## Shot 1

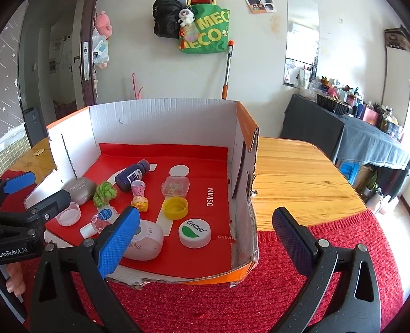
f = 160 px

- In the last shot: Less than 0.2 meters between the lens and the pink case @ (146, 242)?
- Yes.
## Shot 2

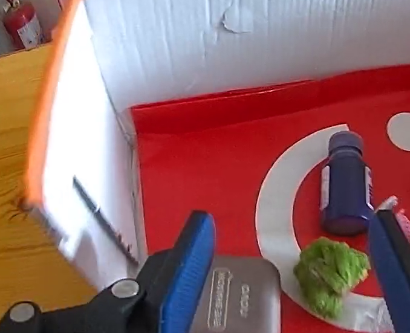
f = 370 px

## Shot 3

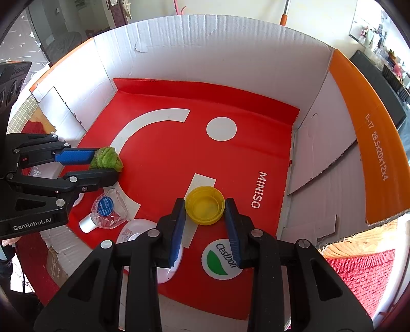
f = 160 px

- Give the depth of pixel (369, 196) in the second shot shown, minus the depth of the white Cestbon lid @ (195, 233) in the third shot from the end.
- 0.035 meters.
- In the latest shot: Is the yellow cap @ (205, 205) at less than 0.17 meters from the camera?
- Yes.
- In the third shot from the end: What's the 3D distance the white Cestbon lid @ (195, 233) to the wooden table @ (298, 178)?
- ~0.219 meters.
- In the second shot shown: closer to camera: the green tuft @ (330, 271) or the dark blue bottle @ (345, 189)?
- The green tuft.
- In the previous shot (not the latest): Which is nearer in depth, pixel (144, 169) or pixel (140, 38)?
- Pixel (140, 38).
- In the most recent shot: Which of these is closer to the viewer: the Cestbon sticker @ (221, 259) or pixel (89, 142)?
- The Cestbon sticker @ (221, 259).
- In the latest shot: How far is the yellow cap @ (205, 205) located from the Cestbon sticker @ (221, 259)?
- ~0.045 meters.
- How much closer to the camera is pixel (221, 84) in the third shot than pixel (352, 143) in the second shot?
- 0.043 meters.
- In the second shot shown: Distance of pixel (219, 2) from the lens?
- ~0.175 meters.
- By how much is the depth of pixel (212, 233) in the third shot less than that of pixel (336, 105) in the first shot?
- 0.523 meters.
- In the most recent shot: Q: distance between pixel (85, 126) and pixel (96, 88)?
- ~0.058 meters.
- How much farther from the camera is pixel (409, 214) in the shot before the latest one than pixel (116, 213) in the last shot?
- 0.080 meters.
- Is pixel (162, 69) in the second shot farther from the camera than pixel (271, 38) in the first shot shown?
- No.
